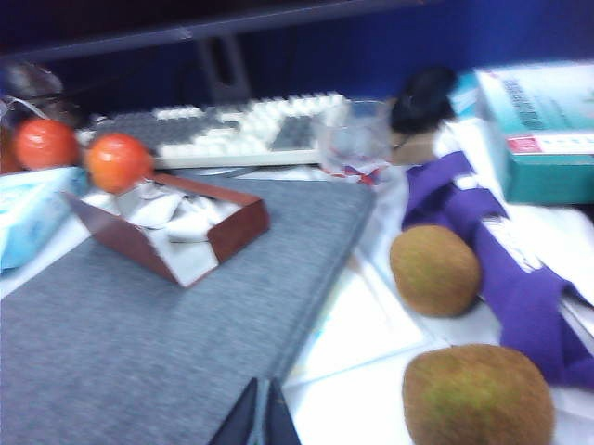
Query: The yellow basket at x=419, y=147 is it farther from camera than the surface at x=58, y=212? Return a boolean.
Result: No yellow basket in view
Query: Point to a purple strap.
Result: x=501, y=250
